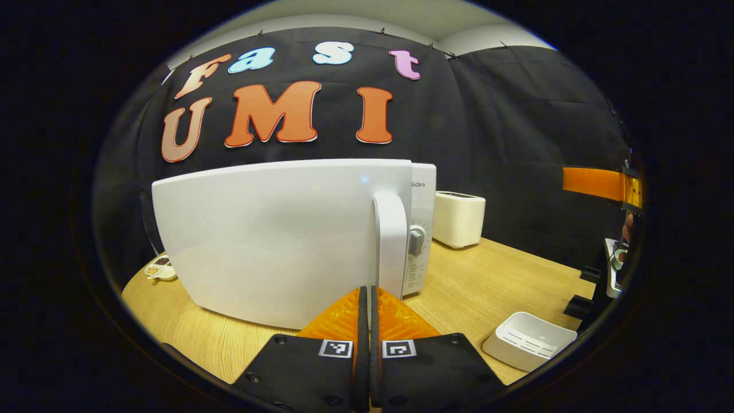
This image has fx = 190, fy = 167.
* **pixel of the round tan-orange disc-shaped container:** No round tan-orange disc-shaped container in view.
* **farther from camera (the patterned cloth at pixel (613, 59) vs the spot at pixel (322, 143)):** Not found.
* **the microwave door at pixel (269, 235) depth (from camera):** 145 mm.
